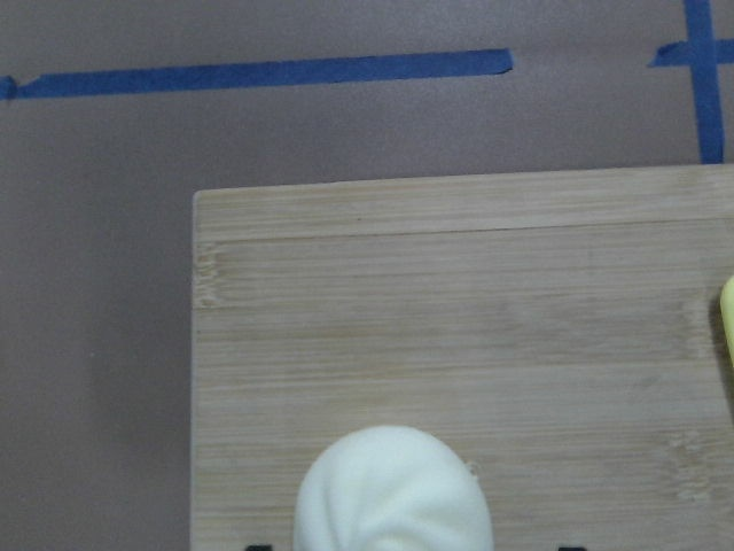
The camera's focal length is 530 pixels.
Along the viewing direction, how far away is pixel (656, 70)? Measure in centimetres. ~19.9 cm.
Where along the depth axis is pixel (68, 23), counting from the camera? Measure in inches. ~8.2 in.
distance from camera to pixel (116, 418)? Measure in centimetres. ~19.0 cm.
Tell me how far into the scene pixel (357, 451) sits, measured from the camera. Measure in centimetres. ~15.6 cm.
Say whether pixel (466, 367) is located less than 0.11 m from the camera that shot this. No.
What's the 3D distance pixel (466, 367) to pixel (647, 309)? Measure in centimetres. ~6.3 cm.
